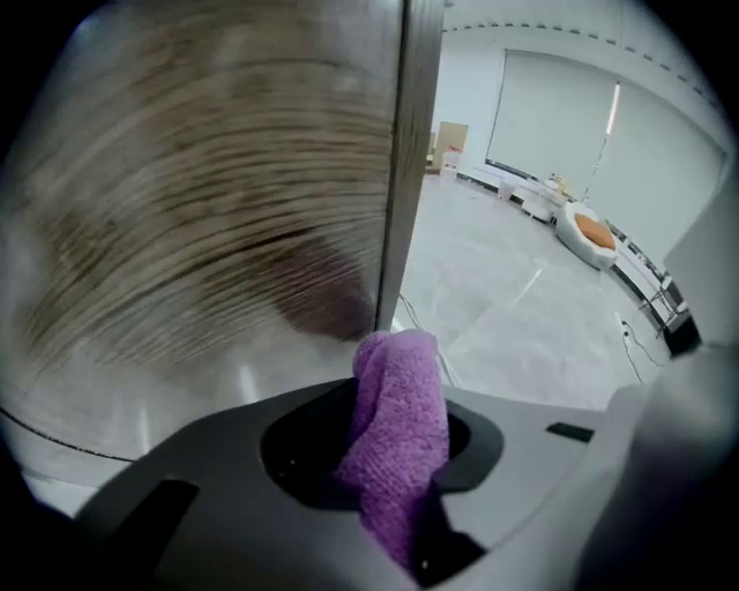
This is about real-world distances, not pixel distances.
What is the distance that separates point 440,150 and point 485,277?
3215 mm

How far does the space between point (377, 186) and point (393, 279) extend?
6.1 centimetres

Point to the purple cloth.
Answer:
(397, 403)

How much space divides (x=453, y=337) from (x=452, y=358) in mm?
79

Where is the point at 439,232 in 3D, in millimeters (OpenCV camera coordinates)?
(428, -403, 1063)

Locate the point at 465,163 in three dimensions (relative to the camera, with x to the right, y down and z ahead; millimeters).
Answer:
(1671, -2381, 2504)

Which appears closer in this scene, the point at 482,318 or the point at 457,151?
the point at 482,318

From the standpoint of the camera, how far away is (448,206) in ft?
4.819

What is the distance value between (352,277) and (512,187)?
124.87 inches

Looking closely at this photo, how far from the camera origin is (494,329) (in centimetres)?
58.3

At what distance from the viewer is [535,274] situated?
86.5 centimetres

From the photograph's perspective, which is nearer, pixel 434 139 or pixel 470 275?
pixel 470 275

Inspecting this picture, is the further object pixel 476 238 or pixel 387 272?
pixel 476 238

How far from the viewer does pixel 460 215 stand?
4.367 ft

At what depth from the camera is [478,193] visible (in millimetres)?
2087

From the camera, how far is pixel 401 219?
7.9 centimetres

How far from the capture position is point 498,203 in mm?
1886

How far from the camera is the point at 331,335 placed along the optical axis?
4.43 inches

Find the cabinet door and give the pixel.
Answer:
(196,195)
